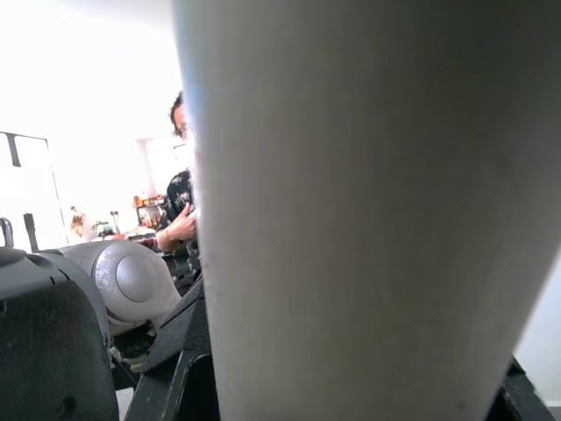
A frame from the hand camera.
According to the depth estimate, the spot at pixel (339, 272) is 53 mm from the camera.
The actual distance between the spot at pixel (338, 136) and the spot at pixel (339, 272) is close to 20 mm.
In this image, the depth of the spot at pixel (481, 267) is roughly 53 mm.
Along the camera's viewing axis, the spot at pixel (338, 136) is 50 mm out.
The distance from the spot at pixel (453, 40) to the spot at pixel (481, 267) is 32 mm.
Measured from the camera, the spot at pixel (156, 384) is 64 mm away.
